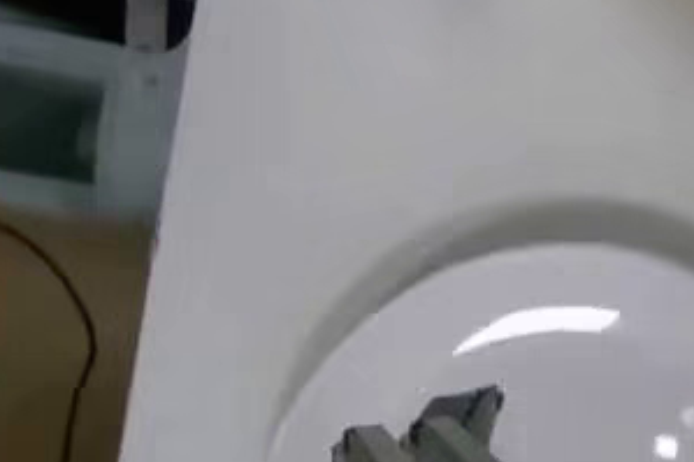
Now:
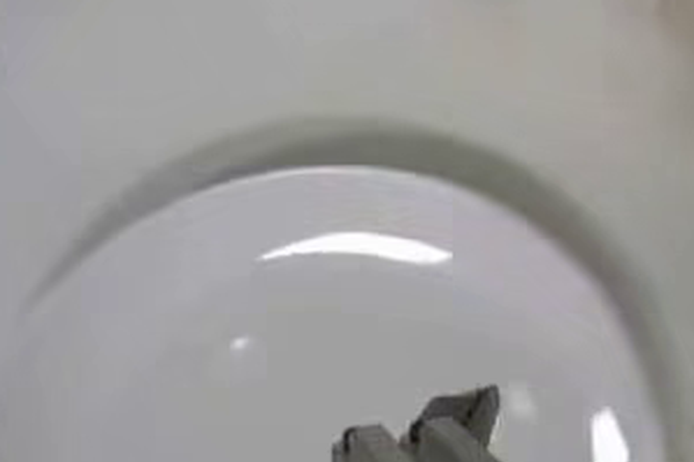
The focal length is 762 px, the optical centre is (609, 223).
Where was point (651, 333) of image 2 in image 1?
out of view
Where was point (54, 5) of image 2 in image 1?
[232, 191]
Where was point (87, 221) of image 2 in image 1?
[303, 365]
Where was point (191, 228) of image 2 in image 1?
[389, 350]
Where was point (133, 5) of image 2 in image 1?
[291, 171]
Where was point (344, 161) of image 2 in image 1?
[498, 253]
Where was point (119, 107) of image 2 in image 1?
[303, 261]
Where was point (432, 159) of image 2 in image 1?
[574, 229]
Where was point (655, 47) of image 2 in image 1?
out of view
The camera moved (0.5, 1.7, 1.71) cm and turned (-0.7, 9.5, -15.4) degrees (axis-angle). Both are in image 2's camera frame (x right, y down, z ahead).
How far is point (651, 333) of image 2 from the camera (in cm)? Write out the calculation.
Match in image 1: out of view, so can't triangulate
Depth by eye: about 42.2 cm
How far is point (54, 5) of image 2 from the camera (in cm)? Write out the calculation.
Match in image 1: (232, 191)
Lens distortion: too large to triangulate
Depth by eye: about 34.3 cm
